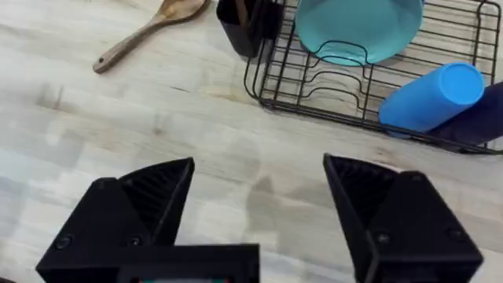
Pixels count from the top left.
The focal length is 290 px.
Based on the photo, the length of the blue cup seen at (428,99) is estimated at 5 inches.
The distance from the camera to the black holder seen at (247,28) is 16 inches.
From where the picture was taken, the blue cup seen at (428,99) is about 14 inches away.
